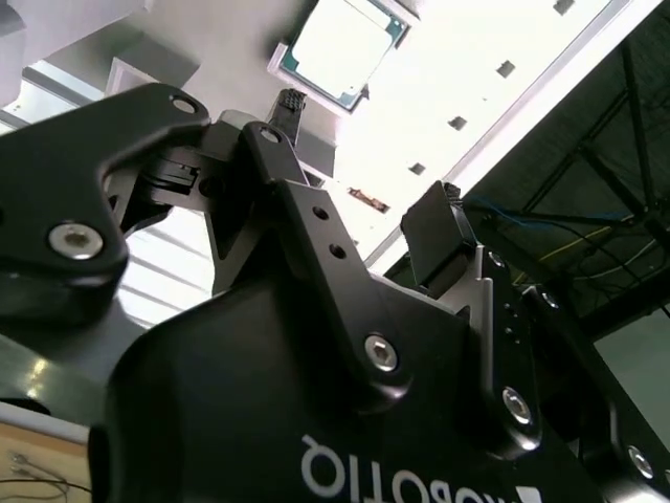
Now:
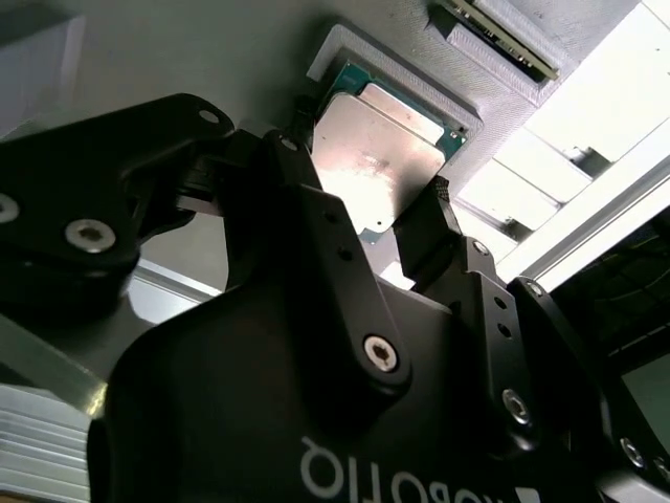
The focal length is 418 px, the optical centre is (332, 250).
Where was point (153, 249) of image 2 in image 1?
hidden
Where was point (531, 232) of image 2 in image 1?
[465, 119]
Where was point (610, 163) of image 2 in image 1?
[515, 63]
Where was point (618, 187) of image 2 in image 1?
[522, 81]
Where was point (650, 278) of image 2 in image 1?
[628, 255]
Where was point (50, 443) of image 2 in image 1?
hidden
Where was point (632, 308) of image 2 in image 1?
[612, 285]
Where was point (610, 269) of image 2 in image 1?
[591, 246]
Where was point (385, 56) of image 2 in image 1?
out of view
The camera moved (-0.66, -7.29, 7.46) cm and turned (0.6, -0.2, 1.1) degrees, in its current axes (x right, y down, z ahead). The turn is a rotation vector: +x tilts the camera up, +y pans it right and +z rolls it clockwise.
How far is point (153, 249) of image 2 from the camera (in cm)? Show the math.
Same point in image 1: hidden, so can't triangulate
Estimated depth ~ 19.0 cm
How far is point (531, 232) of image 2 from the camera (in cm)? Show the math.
Same point in image 1: (465, 119)
Lens distortion: small
Corrected for the turn = (465, 119) rotated by (-0.6, 0.2, -1.1) degrees = (464, 121)
Shift in y = 121 - 232 = -111 px
Pixels from centre = 121 - 250 = -129 px
Depth = (focal length * move down - pixels from centre * move ahead) / shift = (418 * (-7.29) - (-129) * 7.46) / (-111) = (-3047.22 - (-962.34)) / (-111) = -2084.88 / (-111) = 18.8 cm
